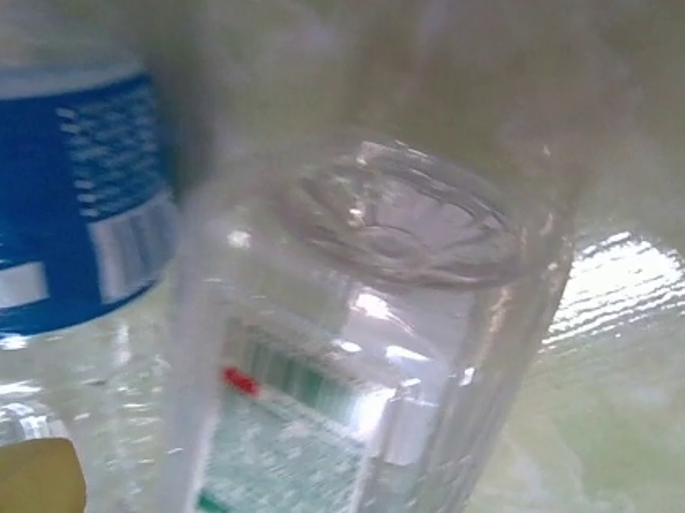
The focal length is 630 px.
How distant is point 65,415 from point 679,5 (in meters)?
0.226

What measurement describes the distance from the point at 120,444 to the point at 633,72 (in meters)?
0.199

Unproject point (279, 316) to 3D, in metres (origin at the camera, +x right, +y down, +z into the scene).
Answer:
(-0.016, 0.015, 0.167)

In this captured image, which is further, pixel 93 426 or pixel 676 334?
pixel 93 426

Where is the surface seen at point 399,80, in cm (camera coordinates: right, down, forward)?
(1.2, -3.7, 12.8)

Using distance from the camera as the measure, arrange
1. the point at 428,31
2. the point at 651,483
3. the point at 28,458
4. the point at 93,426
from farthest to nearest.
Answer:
the point at 93,426 → the point at 651,483 → the point at 428,31 → the point at 28,458

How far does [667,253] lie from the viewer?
0.391ft

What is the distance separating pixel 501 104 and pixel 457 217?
2.7cm

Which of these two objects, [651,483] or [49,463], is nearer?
[49,463]

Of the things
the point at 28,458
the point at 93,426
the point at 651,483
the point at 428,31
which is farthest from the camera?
the point at 93,426

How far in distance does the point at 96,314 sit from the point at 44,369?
0.360ft

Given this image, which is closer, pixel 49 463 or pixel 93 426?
pixel 49 463

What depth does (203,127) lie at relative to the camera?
0.509 ft

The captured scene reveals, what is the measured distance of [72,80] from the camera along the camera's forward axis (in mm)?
123

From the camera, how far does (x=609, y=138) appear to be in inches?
4.54

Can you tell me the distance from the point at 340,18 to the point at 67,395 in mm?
168

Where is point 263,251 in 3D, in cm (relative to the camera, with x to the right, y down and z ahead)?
(-2.0, -0.1, 16.3)

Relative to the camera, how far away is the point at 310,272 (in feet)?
0.519

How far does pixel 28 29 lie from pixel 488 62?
94 millimetres

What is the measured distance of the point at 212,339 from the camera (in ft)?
0.599

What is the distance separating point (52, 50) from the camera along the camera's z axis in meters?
0.131

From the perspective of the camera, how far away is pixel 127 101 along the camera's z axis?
0.133 meters

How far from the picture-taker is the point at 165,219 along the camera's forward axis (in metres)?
0.149
